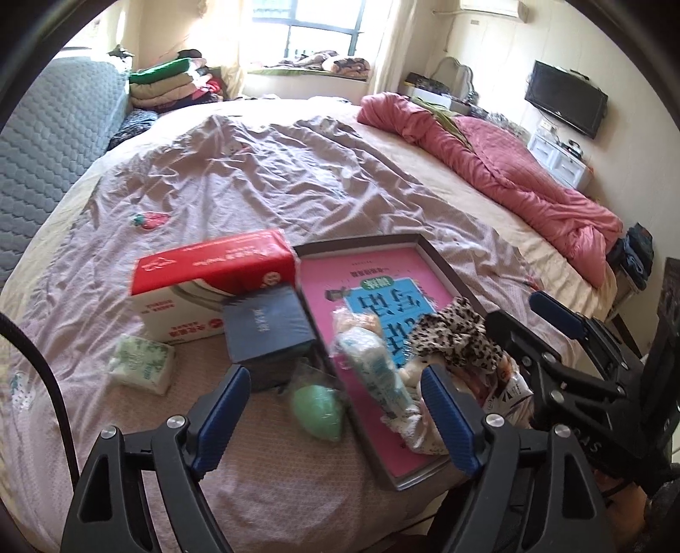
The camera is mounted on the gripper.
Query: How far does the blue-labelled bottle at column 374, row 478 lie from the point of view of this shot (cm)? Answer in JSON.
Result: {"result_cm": null}
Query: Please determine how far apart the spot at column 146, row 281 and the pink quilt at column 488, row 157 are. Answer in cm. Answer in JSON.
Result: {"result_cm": 106.2}
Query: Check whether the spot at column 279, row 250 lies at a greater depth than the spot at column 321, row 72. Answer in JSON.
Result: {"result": false}
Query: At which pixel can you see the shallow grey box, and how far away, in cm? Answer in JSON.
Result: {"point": [361, 244], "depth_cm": 37.8}
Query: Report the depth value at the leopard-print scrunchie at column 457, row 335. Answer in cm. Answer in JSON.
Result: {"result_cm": 23.4}
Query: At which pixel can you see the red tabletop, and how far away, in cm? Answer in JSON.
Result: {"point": null, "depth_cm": null}
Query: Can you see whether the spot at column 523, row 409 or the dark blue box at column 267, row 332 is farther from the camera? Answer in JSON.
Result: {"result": "spot at column 523, row 409"}
